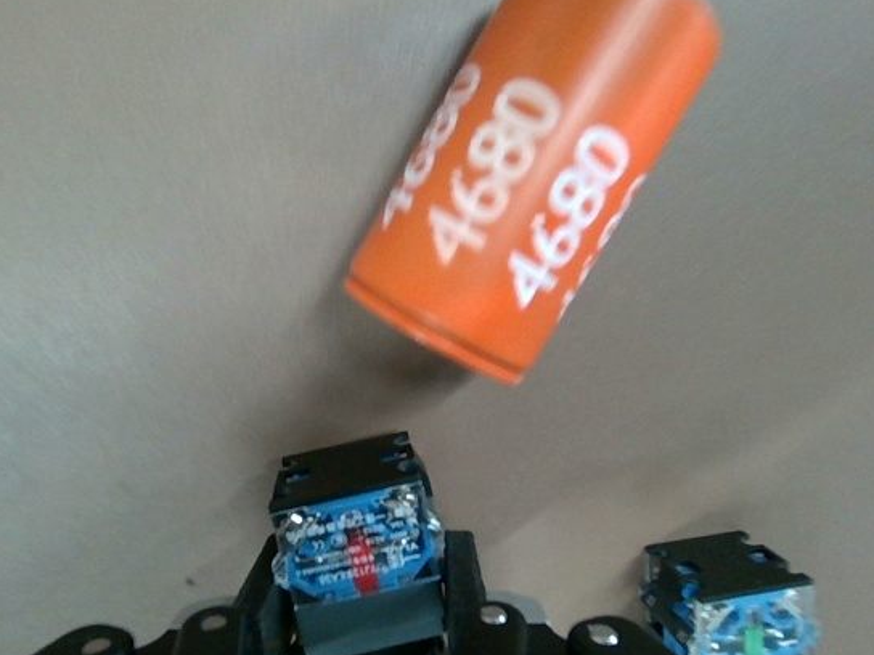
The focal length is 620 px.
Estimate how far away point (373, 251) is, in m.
0.126
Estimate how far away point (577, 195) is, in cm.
11.7
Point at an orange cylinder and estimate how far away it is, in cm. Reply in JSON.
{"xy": [582, 76], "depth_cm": 11.3}
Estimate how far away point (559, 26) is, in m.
0.114
